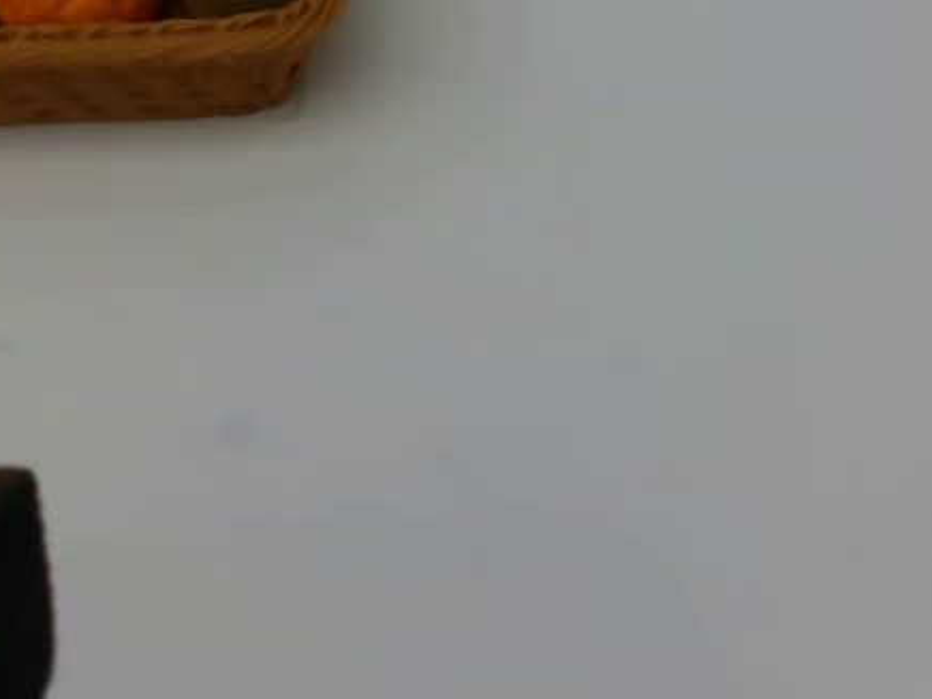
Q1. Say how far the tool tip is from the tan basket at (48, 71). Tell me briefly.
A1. The gap is 42.9 cm.

